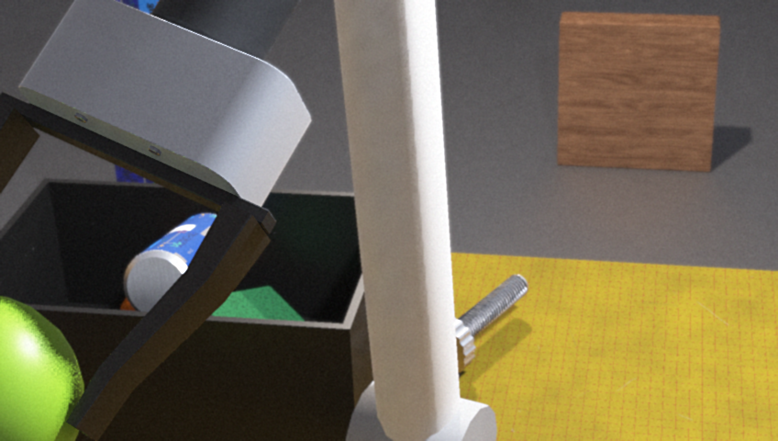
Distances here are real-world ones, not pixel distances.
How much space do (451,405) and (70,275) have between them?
49.0 centimetres

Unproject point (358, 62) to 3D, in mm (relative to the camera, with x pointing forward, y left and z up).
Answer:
(759, 16, 81)

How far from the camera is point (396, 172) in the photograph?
0.788m

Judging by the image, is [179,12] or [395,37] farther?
[395,37]

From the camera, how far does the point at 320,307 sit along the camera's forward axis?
48.47 inches

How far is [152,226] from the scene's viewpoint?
122.2 centimetres

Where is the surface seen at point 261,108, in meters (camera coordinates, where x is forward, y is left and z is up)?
(0.534, 0.046, 0.040)

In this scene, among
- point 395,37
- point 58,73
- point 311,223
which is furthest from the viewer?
point 311,223

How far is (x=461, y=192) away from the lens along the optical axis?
337.1cm

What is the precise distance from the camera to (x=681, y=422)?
43.07 inches

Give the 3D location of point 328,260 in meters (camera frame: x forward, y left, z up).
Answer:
(1.208, 0.049, -0.033)

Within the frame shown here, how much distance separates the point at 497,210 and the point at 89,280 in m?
2.087

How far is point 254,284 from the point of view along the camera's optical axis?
1.232m

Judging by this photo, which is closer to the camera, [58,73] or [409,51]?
[58,73]

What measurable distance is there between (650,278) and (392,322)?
19.25 inches

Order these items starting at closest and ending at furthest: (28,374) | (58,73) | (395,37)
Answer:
(28,374), (58,73), (395,37)

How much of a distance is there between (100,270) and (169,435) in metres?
0.229

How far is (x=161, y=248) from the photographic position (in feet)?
3.498

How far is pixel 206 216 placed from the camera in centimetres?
117.2

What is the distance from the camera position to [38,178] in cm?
352.1

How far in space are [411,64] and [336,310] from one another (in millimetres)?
501

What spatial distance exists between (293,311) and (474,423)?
0.317 metres

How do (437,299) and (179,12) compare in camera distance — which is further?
(437,299)
